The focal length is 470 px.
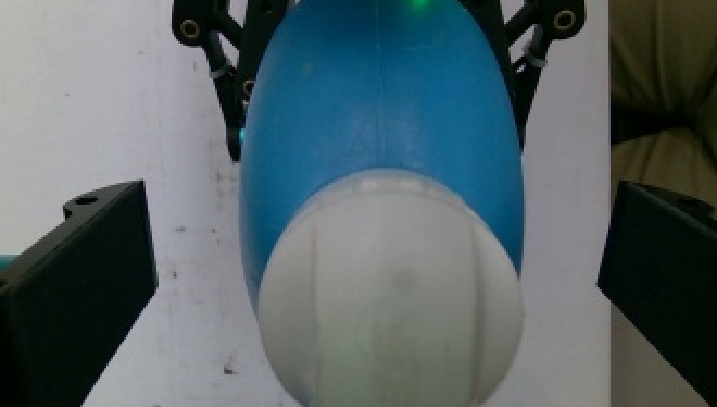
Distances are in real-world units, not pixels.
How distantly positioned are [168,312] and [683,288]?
0.311 meters

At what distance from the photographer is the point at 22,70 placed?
0.313m

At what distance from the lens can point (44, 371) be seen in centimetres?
6.2

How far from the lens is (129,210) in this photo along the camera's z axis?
89mm

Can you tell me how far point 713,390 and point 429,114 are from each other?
0.062 m

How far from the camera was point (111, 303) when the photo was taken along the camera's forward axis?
0.268ft

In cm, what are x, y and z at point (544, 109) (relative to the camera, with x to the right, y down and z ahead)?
(12.2, -6.2, 31.4)

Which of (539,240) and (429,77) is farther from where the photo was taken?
(539,240)

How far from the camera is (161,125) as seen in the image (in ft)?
1.033

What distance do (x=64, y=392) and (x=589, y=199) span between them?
31.9 cm

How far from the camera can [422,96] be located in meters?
0.084

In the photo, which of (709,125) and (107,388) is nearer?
(107,388)

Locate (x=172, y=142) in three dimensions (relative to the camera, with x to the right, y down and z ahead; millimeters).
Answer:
(-127, -42, 316)

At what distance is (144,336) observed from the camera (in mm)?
323

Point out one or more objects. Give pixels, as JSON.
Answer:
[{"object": "cap", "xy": [392, 318]}]

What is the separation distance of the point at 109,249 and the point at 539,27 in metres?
0.120

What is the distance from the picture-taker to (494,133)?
0.289 ft

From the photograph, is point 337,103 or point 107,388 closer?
point 337,103
